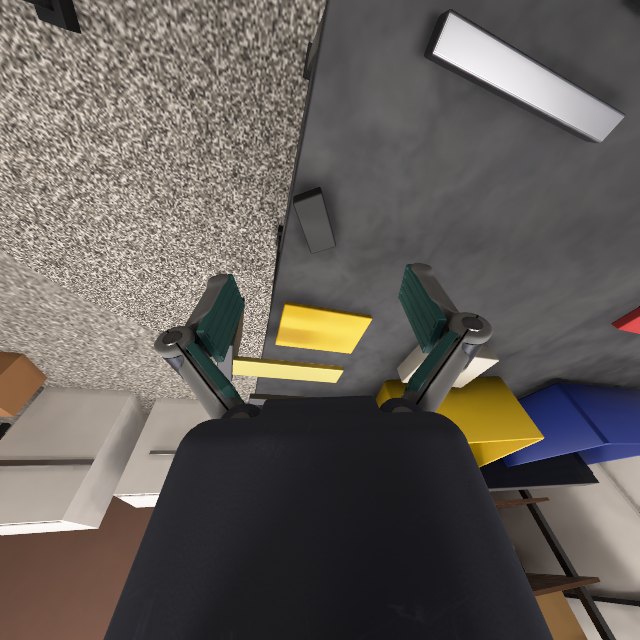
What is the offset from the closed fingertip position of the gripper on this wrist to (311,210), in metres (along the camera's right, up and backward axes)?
(-0.007, 0.072, -0.056)

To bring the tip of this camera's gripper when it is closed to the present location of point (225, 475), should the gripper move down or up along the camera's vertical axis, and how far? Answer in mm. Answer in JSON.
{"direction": "down", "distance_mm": 53}

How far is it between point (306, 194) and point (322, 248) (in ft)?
0.16

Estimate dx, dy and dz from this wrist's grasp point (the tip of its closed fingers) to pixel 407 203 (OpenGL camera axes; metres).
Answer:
(0.082, 0.088, -0.075)

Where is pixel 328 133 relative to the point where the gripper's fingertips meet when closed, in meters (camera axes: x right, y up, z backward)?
(0.007, 0.120, -0.035)

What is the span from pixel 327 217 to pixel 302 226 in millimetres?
23

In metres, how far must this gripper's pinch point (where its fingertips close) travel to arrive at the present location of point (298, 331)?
0.18

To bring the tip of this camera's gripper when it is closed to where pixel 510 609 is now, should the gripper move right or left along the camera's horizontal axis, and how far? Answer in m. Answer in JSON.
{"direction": "right", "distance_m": 0.029}

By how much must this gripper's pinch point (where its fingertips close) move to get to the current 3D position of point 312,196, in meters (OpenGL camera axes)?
(-0.006, 0.080, -0.049)

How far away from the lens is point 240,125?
804 millimetres

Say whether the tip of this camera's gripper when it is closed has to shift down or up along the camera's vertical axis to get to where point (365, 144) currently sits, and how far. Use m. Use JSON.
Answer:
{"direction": "up", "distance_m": 0.116}

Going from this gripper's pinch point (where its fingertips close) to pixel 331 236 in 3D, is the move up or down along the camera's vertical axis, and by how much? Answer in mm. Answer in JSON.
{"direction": "up", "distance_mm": 56}

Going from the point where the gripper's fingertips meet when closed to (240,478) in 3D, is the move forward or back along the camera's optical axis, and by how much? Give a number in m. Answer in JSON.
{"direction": "back", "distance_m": 0.088}

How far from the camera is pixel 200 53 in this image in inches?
26.88

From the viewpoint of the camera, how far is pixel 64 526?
5.118 feet

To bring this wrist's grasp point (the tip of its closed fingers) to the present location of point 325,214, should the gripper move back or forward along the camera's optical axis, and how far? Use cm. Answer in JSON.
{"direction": "forward", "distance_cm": 5.9}

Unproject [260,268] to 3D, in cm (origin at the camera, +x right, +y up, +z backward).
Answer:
(-32.1, 27.8, -121.7)

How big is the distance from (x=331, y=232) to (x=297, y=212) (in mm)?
35

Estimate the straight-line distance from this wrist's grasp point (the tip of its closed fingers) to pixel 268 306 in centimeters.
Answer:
131.7

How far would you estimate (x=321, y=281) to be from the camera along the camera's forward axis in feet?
0.87
